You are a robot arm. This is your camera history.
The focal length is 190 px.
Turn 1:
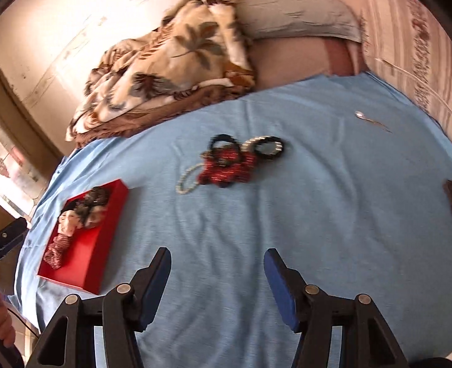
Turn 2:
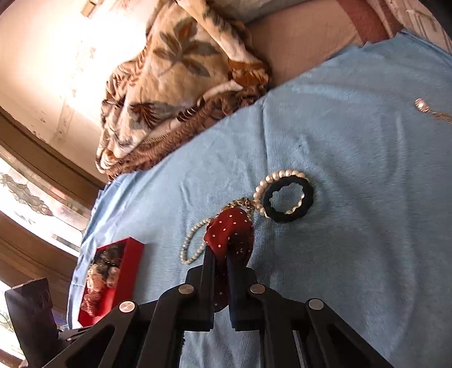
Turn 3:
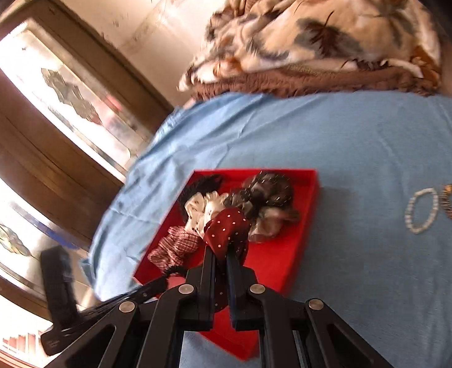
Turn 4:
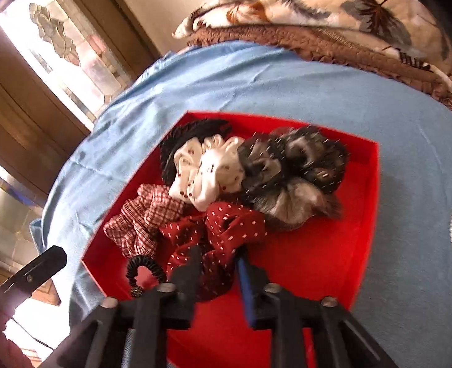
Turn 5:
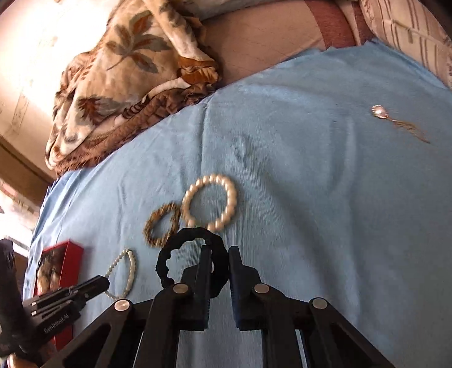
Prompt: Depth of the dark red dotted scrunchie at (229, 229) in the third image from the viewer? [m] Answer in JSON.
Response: {"result_m": 0.116}

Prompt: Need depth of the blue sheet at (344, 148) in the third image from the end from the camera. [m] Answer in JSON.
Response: {"result_m": 0.256}

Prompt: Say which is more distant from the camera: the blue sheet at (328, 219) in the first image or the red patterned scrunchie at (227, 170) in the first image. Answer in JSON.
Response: {"result": "red patterned scrunchie"}

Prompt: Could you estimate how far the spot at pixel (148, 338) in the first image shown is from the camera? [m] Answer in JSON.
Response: {"result_m": 0.158}

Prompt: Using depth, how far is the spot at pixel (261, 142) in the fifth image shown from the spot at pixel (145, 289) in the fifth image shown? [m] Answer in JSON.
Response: {"result_m": 0.215}

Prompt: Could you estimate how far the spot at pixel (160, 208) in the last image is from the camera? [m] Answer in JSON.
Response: {"result_m": 0.226}

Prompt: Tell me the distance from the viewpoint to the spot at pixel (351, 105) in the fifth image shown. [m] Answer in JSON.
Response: {"result_m": 0.185}

